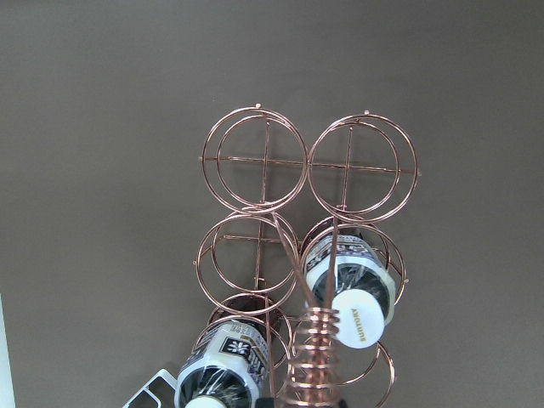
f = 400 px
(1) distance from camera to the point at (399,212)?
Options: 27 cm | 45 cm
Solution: 45 cm
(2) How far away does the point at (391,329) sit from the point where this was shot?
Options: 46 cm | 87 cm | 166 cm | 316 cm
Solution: 46 cm
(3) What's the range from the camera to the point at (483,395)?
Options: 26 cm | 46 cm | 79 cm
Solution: 46 cm
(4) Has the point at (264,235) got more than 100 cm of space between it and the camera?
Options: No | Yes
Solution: No
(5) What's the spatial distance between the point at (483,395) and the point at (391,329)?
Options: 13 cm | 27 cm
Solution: 13 cm
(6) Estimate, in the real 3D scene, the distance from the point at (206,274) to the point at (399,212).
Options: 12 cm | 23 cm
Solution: 23 cm
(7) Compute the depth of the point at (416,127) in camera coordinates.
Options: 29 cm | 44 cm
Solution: 44 cm
